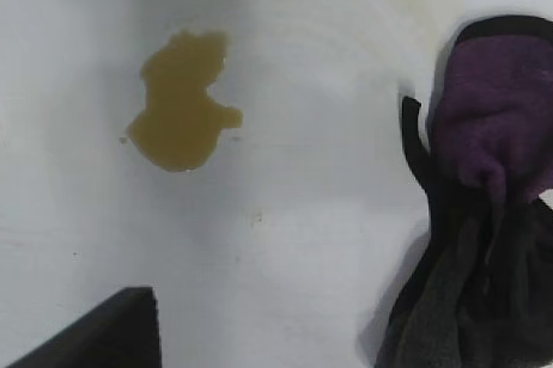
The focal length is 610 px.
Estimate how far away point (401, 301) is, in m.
0.27
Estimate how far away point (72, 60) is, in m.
0.31
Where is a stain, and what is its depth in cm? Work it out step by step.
Pixel: (181, 122)
Edges: (138, 149), (224, 62)
Size in pixels = √((224 − 138)² + (149 − 62)²) = 122 px
Real size ≈ 6.0 cm
Depth = focal length × real size / size in pixels = 610 × 6.0 / 122 = 30.0 cm
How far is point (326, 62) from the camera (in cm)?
27.7
